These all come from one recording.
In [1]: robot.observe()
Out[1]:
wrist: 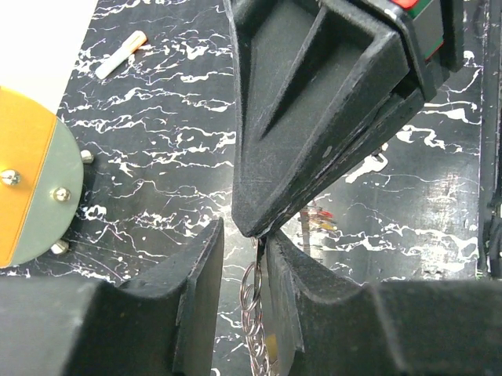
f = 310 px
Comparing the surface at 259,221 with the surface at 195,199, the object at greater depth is the surface at 195,199.
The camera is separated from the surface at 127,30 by 60.1 cm.
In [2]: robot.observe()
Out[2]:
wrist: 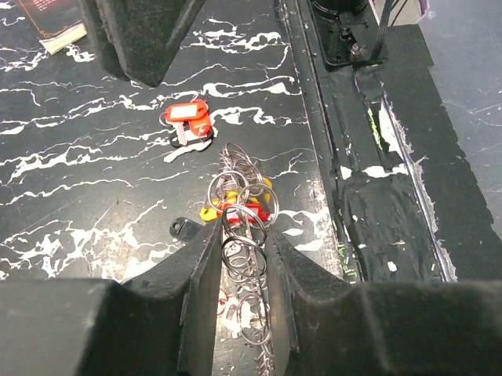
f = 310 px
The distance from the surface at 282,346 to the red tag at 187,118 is 28.6 cm.
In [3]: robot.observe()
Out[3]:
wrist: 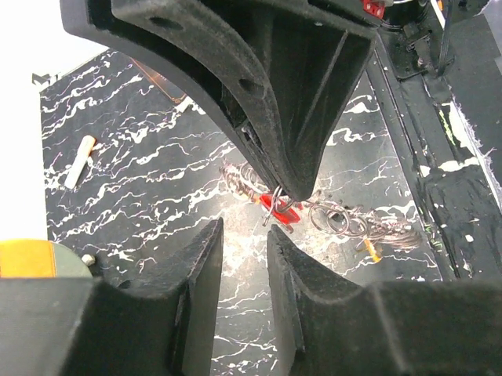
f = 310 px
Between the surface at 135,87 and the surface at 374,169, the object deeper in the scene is the surface at 135,87.
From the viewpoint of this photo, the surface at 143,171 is 57.9 cm away.
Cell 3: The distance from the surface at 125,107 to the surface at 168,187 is 20.8 cm.
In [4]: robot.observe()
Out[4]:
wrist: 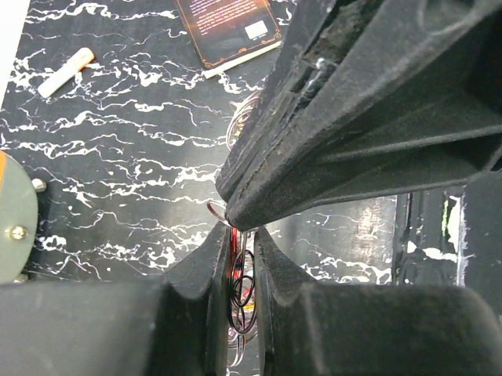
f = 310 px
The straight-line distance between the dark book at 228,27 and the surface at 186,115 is 16.1 cm.
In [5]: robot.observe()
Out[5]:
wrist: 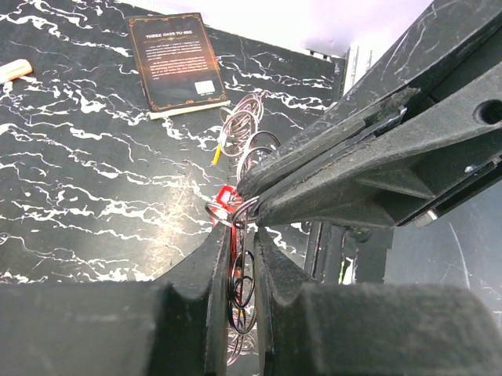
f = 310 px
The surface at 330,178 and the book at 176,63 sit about 53.3 cm from each other.
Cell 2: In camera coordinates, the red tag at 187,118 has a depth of 33.0 cm.
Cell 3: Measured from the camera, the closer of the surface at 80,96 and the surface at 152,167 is the surface at 152,167.
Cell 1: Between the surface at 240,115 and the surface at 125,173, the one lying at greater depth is the surface at 125,173.
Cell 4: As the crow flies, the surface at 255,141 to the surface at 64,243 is 51.6 cm.
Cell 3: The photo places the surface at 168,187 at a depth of 55.0 cm.
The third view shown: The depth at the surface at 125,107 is 62.3 cm.
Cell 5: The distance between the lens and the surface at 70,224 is 46.1 cm.
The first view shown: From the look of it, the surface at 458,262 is 31.9 cm from the camera.
